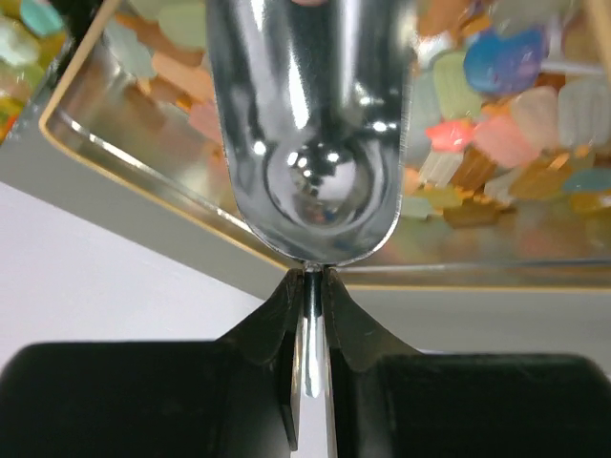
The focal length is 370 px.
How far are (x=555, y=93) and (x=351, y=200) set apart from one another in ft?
0.244

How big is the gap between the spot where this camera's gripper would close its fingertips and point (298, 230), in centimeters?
2.4

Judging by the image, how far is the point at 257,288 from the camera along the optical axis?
0.588m

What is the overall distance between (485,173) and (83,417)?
0.176 meters

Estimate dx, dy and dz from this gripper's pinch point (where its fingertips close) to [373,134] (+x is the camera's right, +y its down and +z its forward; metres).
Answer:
(0.021, -0.052, -0.021)

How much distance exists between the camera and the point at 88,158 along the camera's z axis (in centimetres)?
16.5

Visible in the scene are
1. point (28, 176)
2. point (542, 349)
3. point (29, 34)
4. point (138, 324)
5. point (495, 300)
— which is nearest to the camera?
point (29, 34)

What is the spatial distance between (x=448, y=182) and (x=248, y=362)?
0.169 m

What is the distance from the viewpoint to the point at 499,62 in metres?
0.116

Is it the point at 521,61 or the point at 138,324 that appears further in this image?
the point at 138,324

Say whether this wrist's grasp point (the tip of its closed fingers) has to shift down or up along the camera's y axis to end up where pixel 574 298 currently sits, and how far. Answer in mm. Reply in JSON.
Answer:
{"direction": "down", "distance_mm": 36}

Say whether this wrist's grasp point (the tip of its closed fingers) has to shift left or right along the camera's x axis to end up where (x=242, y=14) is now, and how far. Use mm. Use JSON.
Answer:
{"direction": "left", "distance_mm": 22}

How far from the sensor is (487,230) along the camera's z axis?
0.640ft

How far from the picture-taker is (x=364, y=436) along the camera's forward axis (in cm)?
3.4

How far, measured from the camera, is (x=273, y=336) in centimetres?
8.1

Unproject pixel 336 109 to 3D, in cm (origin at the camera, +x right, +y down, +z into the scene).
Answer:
(0.9, -4.1, 12.6)

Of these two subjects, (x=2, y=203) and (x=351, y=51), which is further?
(x=2, y=203)

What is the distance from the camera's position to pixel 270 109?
5.00 inches

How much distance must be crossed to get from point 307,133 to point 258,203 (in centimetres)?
3.1

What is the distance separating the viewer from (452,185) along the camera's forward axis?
186 mm

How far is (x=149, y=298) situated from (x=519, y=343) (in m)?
0.513

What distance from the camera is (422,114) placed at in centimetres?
14.9

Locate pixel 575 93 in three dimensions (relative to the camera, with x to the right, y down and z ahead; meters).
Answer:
(0.084, -0.043, 0.117)

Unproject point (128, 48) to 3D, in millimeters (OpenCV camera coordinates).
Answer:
(-78, -77, 157)

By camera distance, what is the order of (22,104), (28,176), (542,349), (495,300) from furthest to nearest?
(542,349) > (28,176) > (495,300) > (22,104)

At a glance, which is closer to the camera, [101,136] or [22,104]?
[101,136]

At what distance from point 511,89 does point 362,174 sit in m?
0.057
